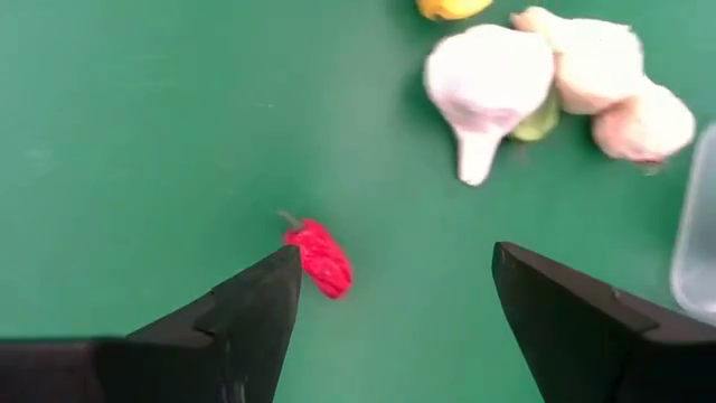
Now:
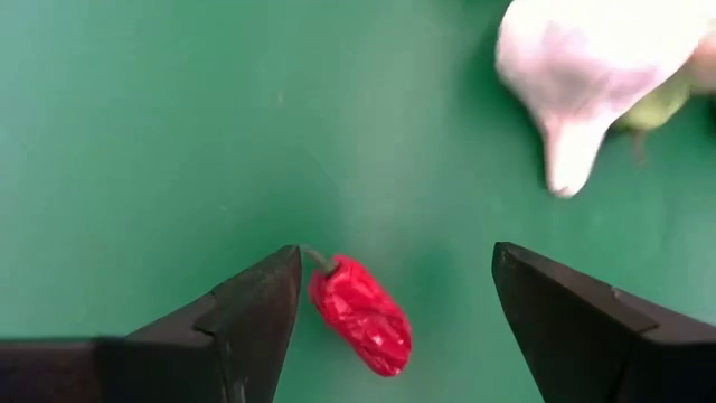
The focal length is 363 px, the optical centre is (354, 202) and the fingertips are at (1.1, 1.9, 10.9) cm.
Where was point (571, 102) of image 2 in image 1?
[469, 122]
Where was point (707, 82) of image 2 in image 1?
[572, 106]
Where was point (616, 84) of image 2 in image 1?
[494, 116]
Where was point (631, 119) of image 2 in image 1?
[517, 133]
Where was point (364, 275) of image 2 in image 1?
[322, 233]
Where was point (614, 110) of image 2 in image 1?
[499, 130]
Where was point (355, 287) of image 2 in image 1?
[315, 240]
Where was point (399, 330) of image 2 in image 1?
[343, 268]
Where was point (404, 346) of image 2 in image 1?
[345, 279]
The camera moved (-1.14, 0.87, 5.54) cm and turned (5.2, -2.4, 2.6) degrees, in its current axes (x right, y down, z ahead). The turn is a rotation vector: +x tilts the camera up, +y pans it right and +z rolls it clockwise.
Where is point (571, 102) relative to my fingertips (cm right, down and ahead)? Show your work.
Same point in image 1: (469, 122)
Lens distortion: small
Without the rotation = (469, 122) rotated by (-5.2, 2.4, -2.6) degrees = (481, 150)
Shift in x = 481 - 571 = -90 px
Pixels from centre = 481 - 354 = 127 px
Depth = (focal length · move right - pixels from centre · move ahead) / shift = (363 · (-1.14) - 127 · 5.54) / (-90) = (-413.82 - 703.58) / (-90) = -1117.4 / (-90) = 12.4 cm
Right of the camera = (x - centre x) · depth / focal length = (571 - 354) · 12.4 / 363 = 7.4 cm
Down from the camera = (y - centre y) · depth / focal length = (102 - 202) · 12.4 / 363 = -3.4 cm
Offset = (right, down, depth) - fingertips = (7.4, -3.4, 12.4) - (1.1, 1.9, 10.9) = (6.3, -5.3, 1.5) cm
Would closing now pinch that exact spot? no
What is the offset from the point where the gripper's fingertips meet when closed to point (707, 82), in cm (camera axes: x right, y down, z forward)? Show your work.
Same point in image 1: (572, 106)
Lens distortion: small
Without the rotation = (572, 106) rotated by (-5.2, 2.4, -2.6) degrees = (584, 128)
Shift in x = 584 - 707 = -123 px
Pixels from centre = 584 - 354 = 230 px
Depth = (focal length · move right - pixels from centre · move ahead) / shift = (363 · (-1.14) - 230 · 5.54) / (-123) = (-413.82 - 1274.2) / (-123) = -1688.02 / (-123) = 13.7 cm
Right of the camera ≈ 13.5 cm
Down from the camera ≈ -4.6 cm
Offset = (right, down, depth) - fingertips = (13.5, -4.6, 13.7) - (1.1, 1.9, 10.9) = (12.4, -6.5, 2.8) cm
Would closing now pinch that exact spot? no
